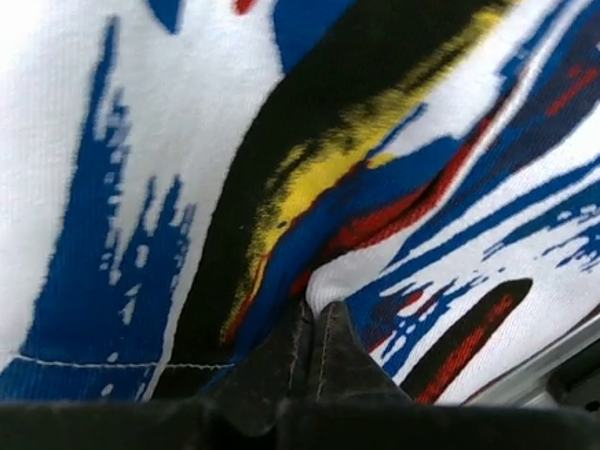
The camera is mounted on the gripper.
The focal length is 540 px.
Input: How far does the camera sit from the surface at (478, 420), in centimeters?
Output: 3.2 cm.
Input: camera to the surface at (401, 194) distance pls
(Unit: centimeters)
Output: 13.1 cm.
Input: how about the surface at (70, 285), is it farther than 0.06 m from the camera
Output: Yep.
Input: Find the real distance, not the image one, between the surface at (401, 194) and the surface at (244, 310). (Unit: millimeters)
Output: 50 mm.
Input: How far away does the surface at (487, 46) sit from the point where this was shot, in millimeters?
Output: 112 mm.
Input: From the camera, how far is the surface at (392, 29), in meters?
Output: 0.107 m.
